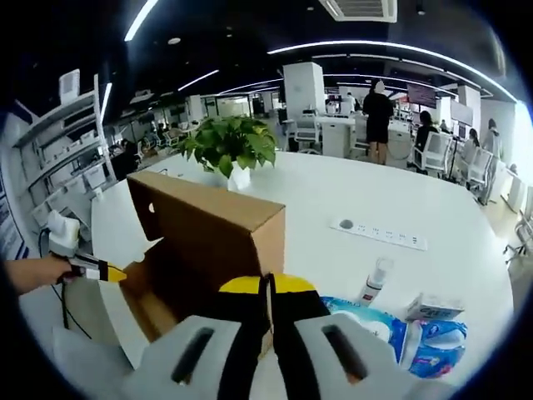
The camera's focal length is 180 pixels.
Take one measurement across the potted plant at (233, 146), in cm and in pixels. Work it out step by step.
Physical span ≈ 27.9 cm
Endpoints: (206, 170), (262, 122)
Span in pixels = √((262 - 206)² + (170 - 122)²) = 74 px
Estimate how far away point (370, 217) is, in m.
0.460
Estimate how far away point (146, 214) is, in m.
0.291
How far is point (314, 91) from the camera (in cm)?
444.8
